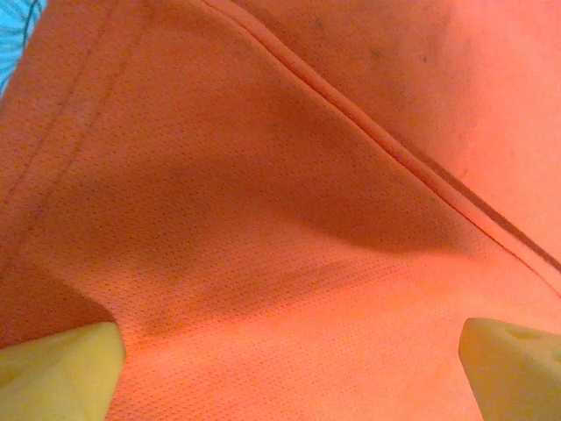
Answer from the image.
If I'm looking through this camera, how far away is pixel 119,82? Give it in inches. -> 3.3
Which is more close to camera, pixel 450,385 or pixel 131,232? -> pixel 131,232
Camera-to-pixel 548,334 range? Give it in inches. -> 3.1
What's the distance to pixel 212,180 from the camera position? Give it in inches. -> 3.8
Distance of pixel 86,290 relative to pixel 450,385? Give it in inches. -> 5.6
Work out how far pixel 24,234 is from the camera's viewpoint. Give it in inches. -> 3.3
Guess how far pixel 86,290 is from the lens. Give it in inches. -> 3.5
